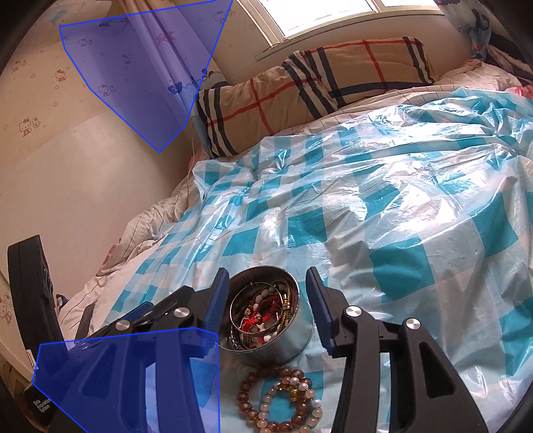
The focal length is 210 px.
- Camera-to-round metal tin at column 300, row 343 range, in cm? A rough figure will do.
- around 16 cm
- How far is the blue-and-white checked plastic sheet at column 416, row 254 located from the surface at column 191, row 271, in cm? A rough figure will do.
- around 33 cm
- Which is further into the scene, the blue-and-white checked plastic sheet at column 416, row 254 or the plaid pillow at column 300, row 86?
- the plaid pillow
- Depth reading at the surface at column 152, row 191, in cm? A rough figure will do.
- around 94 cm
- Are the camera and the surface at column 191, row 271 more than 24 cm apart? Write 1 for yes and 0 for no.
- 1
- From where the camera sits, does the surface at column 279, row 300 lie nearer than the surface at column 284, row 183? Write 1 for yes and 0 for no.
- 1
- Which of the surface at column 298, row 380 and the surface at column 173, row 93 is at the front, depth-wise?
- the surface at column 298, row 380
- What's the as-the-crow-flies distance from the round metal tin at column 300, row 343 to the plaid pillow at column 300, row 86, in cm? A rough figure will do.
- around 90 cm
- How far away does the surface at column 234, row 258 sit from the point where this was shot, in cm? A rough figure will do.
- around 31 cm
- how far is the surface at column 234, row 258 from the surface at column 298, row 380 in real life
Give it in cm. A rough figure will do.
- around 21 cm
